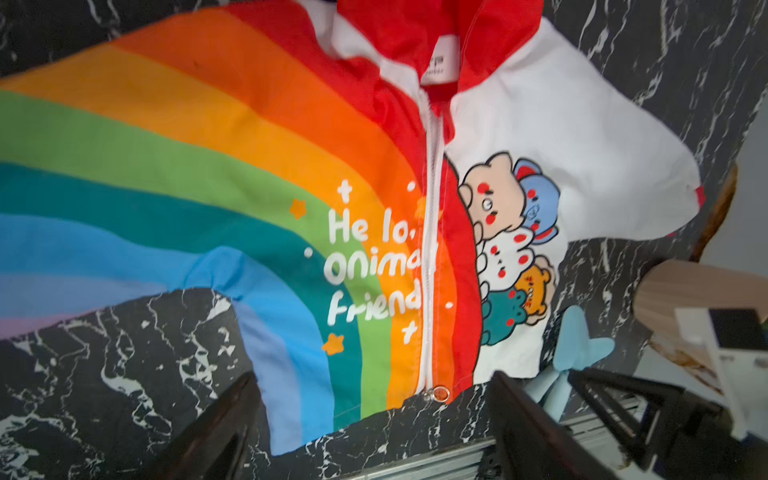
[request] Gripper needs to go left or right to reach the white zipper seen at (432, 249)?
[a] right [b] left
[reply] a
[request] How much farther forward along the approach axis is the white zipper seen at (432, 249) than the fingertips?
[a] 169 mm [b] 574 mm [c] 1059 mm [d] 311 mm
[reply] a
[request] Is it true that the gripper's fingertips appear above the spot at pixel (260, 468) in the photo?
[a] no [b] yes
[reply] b
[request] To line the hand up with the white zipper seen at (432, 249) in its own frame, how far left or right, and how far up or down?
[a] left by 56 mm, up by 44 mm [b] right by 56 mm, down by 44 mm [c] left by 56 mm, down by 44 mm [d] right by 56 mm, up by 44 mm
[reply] b
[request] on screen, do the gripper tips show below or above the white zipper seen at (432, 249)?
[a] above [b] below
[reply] b
